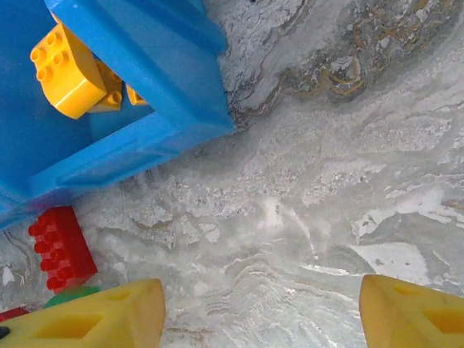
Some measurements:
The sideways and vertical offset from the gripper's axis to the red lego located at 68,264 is 6 in left and 4 in down.
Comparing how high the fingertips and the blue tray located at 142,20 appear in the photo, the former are lower.
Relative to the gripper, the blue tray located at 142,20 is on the left.
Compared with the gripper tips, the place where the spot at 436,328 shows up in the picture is lower.
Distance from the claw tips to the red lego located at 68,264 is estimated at 9 in.
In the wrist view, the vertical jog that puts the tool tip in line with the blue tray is 3 in up.
